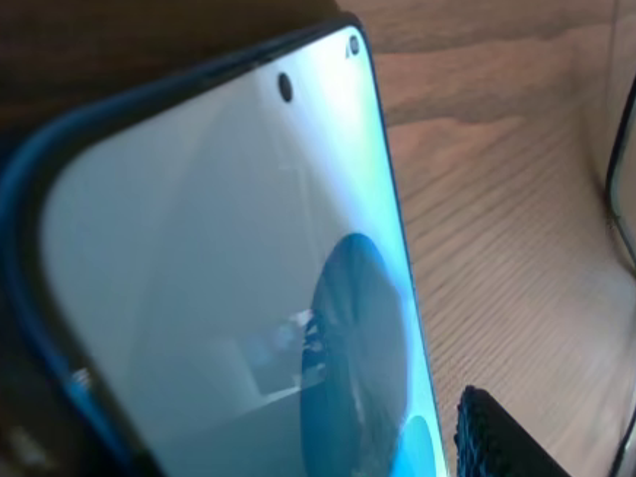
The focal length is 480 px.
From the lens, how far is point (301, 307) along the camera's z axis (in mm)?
77

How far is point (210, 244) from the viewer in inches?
2.53

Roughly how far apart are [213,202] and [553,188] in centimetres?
14.2

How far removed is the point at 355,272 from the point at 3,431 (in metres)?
0.056

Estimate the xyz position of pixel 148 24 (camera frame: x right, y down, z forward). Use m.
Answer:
(-0.023, -0.030, 0.070)

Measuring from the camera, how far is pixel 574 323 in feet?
0.676

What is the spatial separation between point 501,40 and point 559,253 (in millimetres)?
93

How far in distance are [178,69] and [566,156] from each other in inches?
5.76

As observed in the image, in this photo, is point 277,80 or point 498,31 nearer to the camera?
point 277,80

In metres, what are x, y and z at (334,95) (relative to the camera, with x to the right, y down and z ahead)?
(0.003, -0.023, 0.078)

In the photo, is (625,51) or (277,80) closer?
(277,80)

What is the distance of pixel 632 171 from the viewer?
215 mm

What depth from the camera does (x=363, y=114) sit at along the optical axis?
0.084 meters

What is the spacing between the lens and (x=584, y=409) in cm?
24.5

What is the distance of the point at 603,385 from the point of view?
26.0cm

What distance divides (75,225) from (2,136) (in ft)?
0.063

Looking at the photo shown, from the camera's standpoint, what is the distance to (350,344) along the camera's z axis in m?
0.087

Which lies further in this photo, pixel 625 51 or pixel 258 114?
pixel 625 51

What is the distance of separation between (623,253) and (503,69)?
0.540 ft

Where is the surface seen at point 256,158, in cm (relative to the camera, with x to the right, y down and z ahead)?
(-0.8, -1.1, 6.8)

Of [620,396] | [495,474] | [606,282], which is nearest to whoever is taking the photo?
[495,474]

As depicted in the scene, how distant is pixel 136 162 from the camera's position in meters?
0.057

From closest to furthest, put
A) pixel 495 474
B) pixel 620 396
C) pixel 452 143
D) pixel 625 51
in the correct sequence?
pixel 495 474
pixel 452 143
pixel 625 51
pixel 620 396
